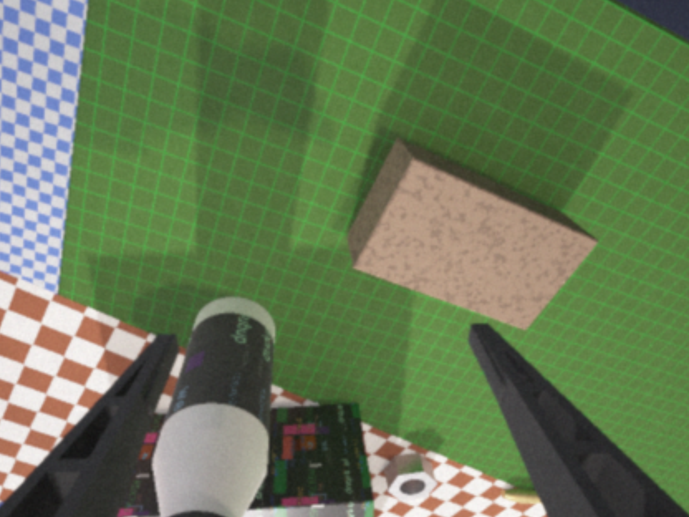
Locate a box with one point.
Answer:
(464, 237)

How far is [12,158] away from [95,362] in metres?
1.039

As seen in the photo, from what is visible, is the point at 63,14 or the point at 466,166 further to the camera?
the point at 63,14

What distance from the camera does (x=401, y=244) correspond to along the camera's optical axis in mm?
207

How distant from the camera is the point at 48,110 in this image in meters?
0.995

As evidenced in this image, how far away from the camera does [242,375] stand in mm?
202

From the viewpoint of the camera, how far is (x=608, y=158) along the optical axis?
0.769 ft

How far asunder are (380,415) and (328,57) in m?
0.229

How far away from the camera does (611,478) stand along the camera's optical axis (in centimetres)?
7.7

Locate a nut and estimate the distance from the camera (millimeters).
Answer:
(409, 469), 322 millimeters

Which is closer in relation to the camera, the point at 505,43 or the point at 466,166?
the point at 505,43

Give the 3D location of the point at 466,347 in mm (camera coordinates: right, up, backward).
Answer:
(77, -57, -287)

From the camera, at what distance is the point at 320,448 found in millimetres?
269

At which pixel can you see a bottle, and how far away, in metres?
[212,446], 0.167 metres

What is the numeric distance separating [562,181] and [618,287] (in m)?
0.086

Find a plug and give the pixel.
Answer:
[520,496]

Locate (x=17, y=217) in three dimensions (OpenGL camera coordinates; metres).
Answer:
(-0.828, 0.101, -1.104)

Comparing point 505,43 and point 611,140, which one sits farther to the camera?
point 611,140

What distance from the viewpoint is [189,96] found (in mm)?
200

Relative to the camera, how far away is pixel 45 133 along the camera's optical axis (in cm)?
101.7

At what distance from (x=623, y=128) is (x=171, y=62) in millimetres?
213
